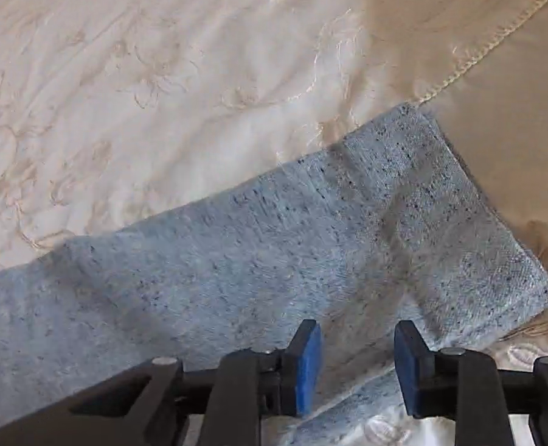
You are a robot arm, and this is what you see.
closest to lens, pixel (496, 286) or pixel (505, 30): Pixel (496, 286)
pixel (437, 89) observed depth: 24.4 cm
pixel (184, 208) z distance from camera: 25.9 cm
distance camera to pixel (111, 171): 30.4 cm
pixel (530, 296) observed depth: 16.2 cm
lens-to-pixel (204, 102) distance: 31.2 cm
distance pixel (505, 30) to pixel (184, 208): 21.5 cm
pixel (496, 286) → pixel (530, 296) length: 1.6 cm
